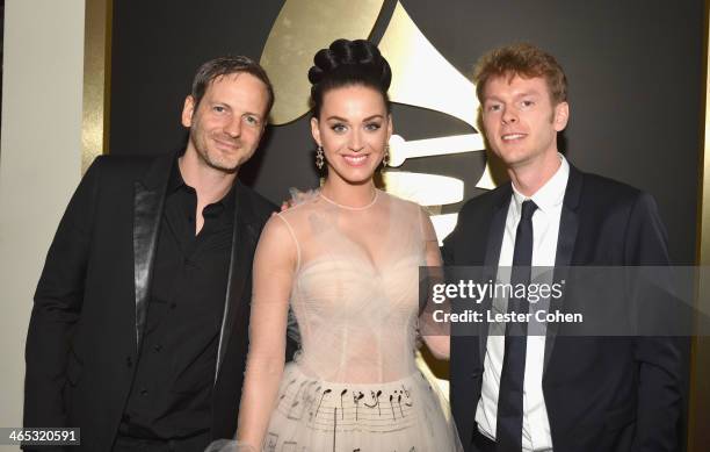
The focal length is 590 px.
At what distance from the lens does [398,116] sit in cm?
298

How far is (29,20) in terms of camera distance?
314 centimetres

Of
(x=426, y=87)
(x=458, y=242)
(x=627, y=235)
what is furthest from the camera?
(x=426, y=87)

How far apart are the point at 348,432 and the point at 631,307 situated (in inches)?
42.3

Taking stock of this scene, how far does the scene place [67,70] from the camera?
312 cm

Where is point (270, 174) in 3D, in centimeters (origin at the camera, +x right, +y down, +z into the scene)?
(-44, -27, 305)

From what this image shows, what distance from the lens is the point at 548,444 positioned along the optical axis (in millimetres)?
2031

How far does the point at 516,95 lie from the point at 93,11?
225cm

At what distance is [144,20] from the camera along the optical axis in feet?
10.1

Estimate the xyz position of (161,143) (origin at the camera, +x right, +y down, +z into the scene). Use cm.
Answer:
(-101, -43, 308)

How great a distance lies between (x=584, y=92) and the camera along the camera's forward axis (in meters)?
2.91

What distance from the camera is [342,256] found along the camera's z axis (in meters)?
2.20

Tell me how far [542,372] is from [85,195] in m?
1.86

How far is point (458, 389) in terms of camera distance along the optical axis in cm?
226

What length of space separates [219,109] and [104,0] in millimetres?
1234

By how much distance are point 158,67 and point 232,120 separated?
980 millimetres

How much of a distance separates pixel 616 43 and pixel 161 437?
272 centimetres

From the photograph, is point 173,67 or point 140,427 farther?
point 173,67

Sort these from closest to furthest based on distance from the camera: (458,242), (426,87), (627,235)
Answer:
(627,235), (458,242), (426,87)

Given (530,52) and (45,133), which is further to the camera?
(45,133)

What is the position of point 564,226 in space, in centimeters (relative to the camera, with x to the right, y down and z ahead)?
(74, 0, 207)

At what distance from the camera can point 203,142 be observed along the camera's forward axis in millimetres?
2352
